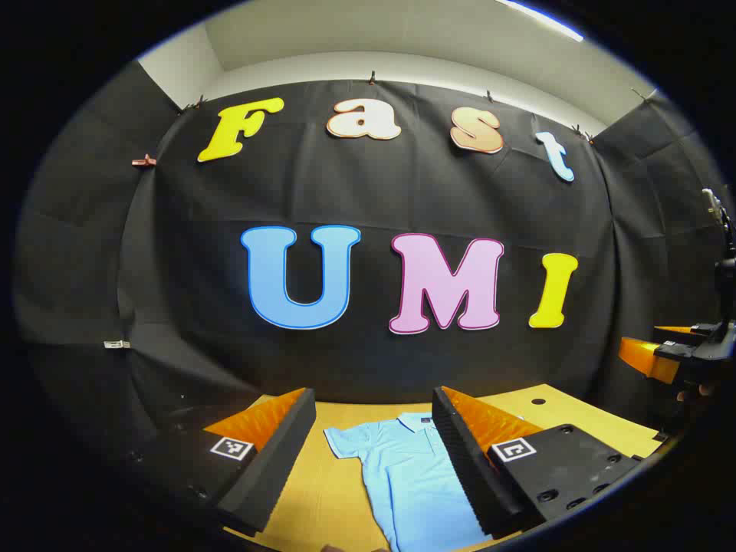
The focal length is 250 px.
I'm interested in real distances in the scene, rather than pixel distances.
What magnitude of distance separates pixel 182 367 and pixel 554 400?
1.237 metres

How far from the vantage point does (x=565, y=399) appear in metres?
0.525

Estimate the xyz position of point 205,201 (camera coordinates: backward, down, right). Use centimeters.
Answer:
(-62.8, -27.4, -52.0)

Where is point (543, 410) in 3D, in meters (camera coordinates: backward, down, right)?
(-0.504, 0.475, 0.546)

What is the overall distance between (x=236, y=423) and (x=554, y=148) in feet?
4.110

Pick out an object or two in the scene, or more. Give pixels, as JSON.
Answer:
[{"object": "wooden table", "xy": [323, 491]}, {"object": "light blue polo shirt", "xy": [408, 475]}]

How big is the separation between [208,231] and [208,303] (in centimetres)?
24.5

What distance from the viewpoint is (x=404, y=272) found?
66.1 cm

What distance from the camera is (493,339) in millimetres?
672

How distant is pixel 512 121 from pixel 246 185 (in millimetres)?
1068

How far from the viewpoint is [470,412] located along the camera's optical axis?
102 mm

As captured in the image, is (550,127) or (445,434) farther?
(550,127)

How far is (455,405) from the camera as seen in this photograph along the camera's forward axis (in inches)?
4.43

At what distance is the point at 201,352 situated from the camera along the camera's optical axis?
623 mm

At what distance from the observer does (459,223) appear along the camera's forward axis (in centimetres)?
67.1

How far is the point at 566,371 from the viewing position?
658mm

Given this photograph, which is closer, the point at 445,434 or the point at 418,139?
the point at 445,434
